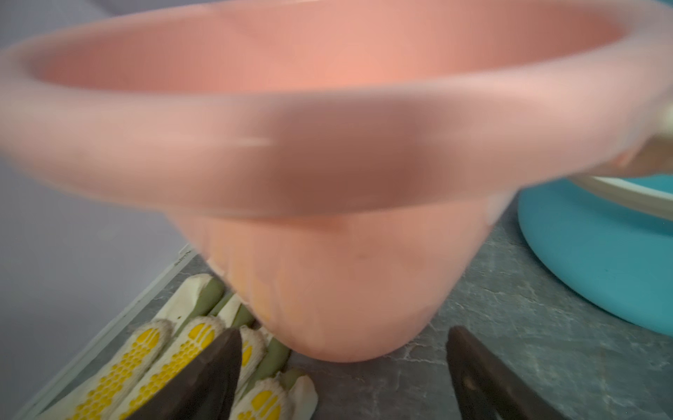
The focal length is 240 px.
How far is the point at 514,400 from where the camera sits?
0.062m

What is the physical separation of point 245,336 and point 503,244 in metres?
0.244

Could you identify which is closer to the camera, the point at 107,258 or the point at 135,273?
the point at 107,258

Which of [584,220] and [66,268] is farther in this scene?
[66,268]

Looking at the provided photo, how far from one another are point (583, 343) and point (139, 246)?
1.281ft

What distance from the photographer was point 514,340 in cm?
17.6

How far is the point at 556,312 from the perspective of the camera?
18.8 centimetres

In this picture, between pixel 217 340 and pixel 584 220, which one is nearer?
pixel 217 340

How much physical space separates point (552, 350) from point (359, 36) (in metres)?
0.259

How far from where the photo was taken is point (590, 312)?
7.36 inches

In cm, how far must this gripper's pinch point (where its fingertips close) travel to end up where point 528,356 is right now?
16.1

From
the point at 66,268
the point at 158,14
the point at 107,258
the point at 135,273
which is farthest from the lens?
the point at 135,273

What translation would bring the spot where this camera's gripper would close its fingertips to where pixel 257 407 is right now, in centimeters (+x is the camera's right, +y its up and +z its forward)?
(-4.8, -5.8, 4.2)

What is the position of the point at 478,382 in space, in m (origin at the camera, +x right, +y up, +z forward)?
(0.045, -0.054, 0.077)

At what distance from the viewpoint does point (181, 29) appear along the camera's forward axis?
0.132m

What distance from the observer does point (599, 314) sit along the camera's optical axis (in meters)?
0.186

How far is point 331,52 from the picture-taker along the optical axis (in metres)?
0.185

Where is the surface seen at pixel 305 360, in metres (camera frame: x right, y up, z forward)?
(-0.025, -0.105, 0.173)

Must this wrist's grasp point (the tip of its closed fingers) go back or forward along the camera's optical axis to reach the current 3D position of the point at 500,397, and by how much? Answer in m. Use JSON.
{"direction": "back", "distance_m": 0.029}

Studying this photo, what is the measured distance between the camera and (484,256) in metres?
0.227

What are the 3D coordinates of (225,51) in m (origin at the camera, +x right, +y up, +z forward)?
(-0.075, 0.096, 0.155)

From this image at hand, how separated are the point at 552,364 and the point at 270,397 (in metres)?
0.191

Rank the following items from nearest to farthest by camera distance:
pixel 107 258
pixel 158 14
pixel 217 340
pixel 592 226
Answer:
pixel 217 340 < pixel 158 14 < pixel 592 226 < pixel 107 258

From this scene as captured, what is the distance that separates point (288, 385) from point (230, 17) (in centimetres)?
22.5

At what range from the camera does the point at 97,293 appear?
0.703 feet

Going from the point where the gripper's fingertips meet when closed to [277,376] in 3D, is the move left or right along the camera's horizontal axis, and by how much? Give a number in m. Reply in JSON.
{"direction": "left", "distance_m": 0.040}

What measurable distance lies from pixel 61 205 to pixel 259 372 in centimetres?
19.8
